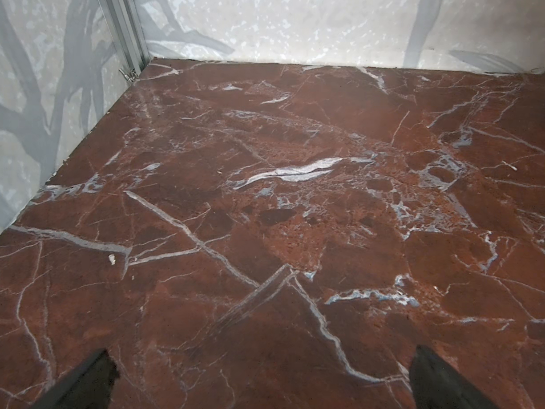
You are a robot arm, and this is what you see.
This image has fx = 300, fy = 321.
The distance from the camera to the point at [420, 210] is 23cm.
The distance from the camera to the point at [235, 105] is 33cm.
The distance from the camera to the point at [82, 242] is 22cm.
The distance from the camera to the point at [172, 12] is 40cm.
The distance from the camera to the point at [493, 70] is 39cm.
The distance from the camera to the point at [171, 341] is 17cm.
